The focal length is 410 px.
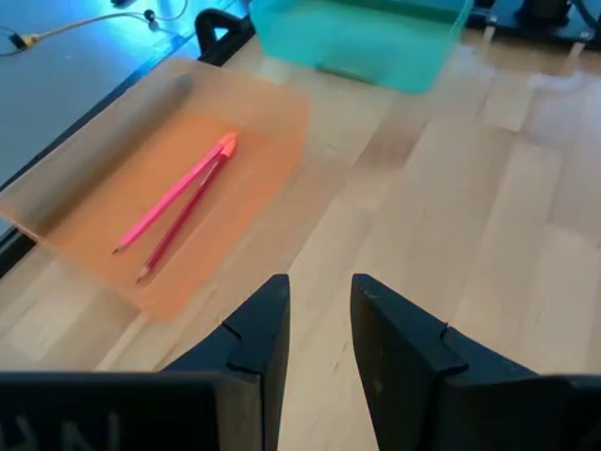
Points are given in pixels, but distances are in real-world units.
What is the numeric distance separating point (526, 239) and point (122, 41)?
8.730ft

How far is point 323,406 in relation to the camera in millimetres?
295

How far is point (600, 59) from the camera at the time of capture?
0.525 metres

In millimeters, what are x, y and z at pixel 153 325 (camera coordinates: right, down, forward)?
(-125, 84, 338)

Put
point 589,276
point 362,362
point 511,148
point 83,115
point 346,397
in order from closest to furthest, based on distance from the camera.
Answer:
point 362,362 < point 346,397 < point 589,276 < point 511,148 < point 83,115

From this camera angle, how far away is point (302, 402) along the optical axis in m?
0.296

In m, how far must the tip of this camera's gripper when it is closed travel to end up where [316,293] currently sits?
0.243

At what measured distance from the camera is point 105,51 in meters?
2.347

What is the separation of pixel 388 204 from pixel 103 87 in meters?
2.201

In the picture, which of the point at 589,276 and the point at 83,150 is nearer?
the point at 589,276

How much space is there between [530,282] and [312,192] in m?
0.211

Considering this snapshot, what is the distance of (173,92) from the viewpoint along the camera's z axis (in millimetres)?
477

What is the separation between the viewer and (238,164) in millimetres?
446

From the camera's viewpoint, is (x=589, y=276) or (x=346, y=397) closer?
(x=346, y=397)

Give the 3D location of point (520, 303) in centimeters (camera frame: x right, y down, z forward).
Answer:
(17.8, 6.4, 33.5)

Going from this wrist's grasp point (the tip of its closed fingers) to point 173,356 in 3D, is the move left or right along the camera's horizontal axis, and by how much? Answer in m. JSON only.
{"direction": "left", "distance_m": 0.108}

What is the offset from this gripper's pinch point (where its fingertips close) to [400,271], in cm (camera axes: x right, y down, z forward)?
(8.1, 2.0, 24.9)

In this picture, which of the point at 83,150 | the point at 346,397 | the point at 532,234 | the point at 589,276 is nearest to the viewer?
the point at 346,397

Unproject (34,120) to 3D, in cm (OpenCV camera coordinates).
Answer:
(-134.5, -52.9, 198.0)

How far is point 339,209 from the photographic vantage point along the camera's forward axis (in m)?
0.402

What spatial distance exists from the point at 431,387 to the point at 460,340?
0.045ft

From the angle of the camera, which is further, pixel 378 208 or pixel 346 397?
pixel 378 208

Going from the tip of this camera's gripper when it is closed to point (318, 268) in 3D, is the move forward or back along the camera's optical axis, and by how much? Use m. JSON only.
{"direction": "forward", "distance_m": 0.254}

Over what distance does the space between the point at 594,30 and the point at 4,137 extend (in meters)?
2.300

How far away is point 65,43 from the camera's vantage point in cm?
243.2

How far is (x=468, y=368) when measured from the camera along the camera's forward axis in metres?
0.061

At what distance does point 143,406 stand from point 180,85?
0.495 meters
